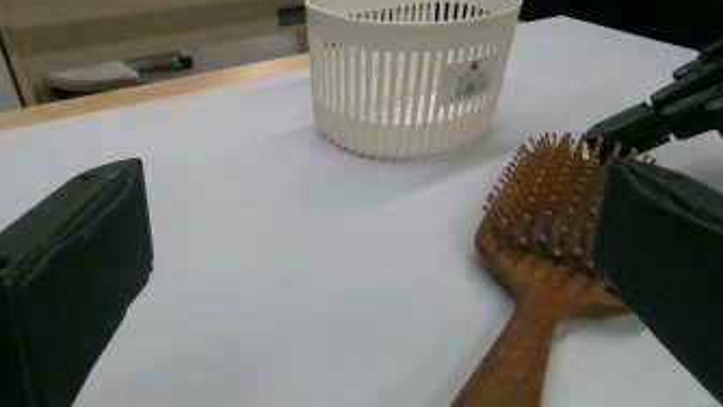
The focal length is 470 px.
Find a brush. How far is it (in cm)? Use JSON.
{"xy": [540, 256], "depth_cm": 22.6}
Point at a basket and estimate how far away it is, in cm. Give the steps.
Pixel: (412, 66)
Edges: (308, 16), (506, 64)
Apparent span = √((506 - 308)² + (64 - 16)²) = 204 px
Real span ≈ 14.1 cm
Depth = focal length × real span / apparent span = 470 × 14.1 / 204 = 32.5 cm
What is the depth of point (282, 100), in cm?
42.9
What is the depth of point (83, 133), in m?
0.38
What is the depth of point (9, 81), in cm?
123.9
